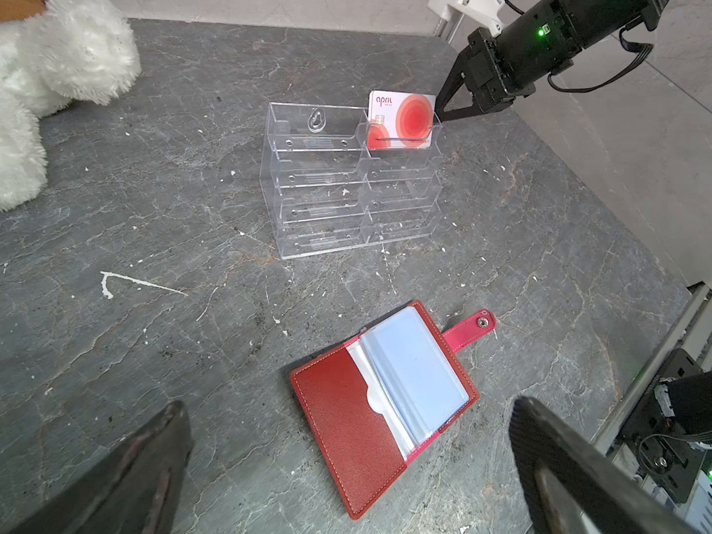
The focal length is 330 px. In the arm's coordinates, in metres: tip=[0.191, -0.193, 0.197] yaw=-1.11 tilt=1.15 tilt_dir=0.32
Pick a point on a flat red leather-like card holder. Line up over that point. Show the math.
Flat red leather-like card holder: pixel (343, 415)
Going straight down, the gripper lands at: (274, 477)
Error right in the picture: about 0.048 m
Error up in the picture: about 0.039 m
Picture right, in the arm's axes = (cos(yaw), sin(yaw)) = (cos(-1.11), sin(-1.11)) = (0.445, -0.896)
Picture up, in the arm's axes = (-sin(yaw), cos(yaw)) = (0.896, 0.445)
Move = error right * picture right + error up * picture up = 0.048 * (0.445, -0.896) + 0.039 * (0.896, 0.445) = (0.056, -0.026) m
Goal = tip + move = (0.191, -0.193) + (0.056, -0.026) = (0.247, -0.219) m
Length of the move = sqrt(0.056^2 + (-0.026)^2) = 0.062 m
Lined up before the move (within 0.02 m)? 0.062 >= 0.02, so no
